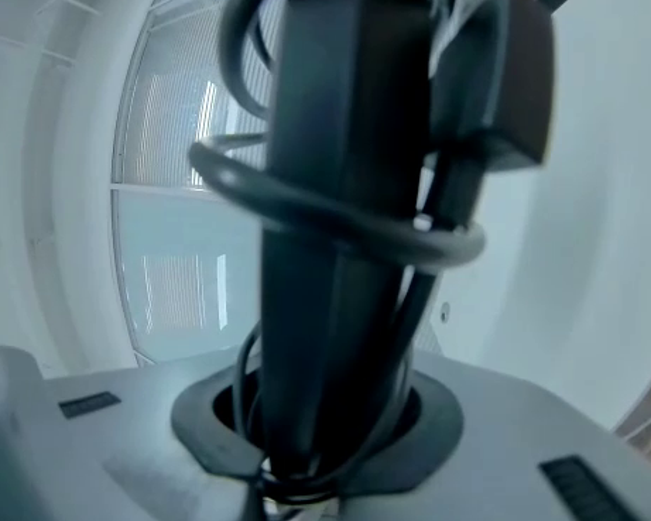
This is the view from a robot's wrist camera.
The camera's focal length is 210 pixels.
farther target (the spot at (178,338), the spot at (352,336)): the spot at (178,338)
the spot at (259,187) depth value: 2.3 inches
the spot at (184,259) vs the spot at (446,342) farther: the spot at (184,259)
